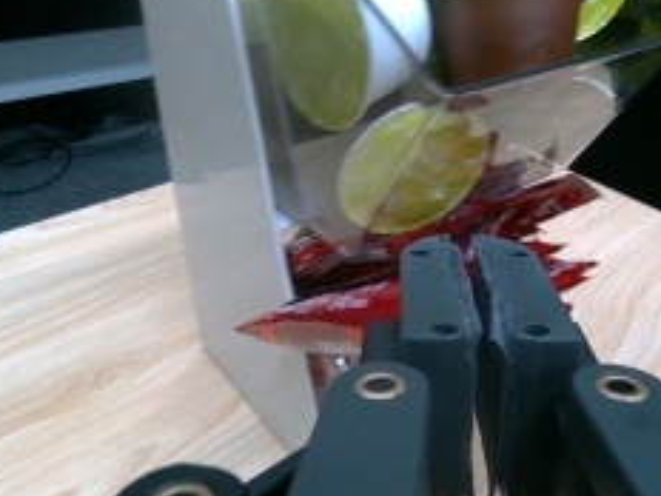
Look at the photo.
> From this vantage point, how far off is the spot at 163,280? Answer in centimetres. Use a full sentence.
Seen from the camera, the spot at 163,280 lies at a depth of 41.4 cm.
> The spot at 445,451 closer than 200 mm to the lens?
Yep.
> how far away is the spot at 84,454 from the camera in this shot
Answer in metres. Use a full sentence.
From where the picture was taken, the spot at 84,454 is about 0.304 m away.
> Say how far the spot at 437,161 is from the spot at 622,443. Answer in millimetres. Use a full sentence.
The straight-line distance between the spot at 437,161 and the spot at 622,443 is 131 mm.
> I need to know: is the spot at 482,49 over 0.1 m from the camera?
Yep.
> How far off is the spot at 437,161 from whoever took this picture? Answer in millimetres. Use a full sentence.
The distance between the lens and the spot at 437,161 is 182 mm.
